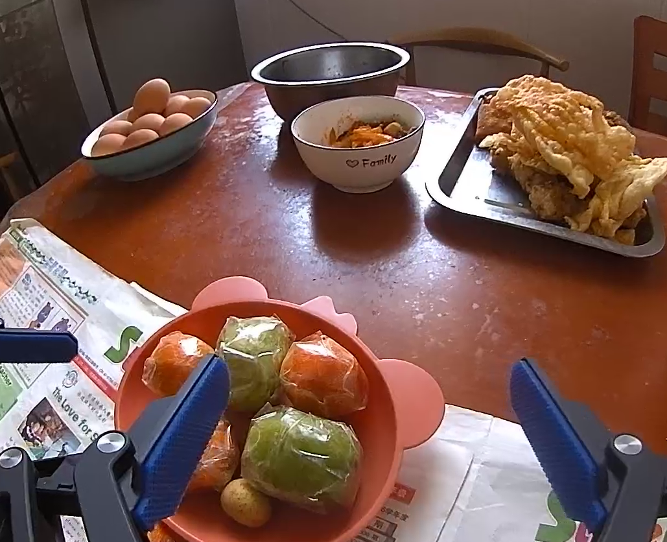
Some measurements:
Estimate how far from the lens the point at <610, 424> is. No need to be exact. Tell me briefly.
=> Approximately 17 cm.
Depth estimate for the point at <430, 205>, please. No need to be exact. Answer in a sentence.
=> I'd say 32 cm.
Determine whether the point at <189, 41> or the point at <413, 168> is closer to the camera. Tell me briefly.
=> The point at <413, 168>, it seems.
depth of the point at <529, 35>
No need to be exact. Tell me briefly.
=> 84 cm or so.
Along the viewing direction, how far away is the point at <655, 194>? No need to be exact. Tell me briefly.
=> Close to 30 cm.
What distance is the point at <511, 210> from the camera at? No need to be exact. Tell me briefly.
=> 30 cm or so.
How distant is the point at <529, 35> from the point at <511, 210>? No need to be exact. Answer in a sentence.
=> It comes to 88 cm.
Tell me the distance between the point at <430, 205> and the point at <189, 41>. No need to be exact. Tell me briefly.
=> About 93 cm apart.
